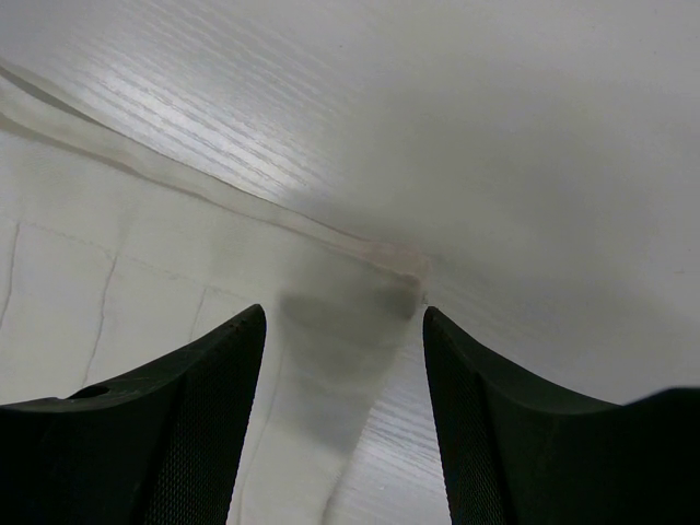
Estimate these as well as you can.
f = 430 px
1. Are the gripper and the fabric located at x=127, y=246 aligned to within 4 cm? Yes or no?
No
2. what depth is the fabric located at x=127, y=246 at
17 cm
